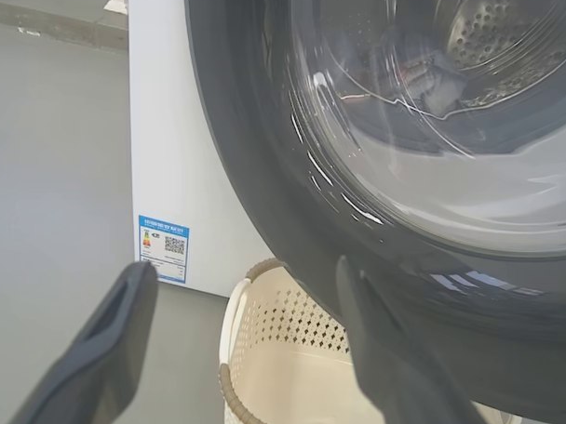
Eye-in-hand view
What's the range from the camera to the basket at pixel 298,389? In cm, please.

55.7 centimetres

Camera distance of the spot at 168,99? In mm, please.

434 millimetres

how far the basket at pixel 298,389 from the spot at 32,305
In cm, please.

34.8 centimetres

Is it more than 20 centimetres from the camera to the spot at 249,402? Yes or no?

yes

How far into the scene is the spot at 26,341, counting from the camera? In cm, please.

52.1 centimetres

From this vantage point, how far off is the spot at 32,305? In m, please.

0.559 metres

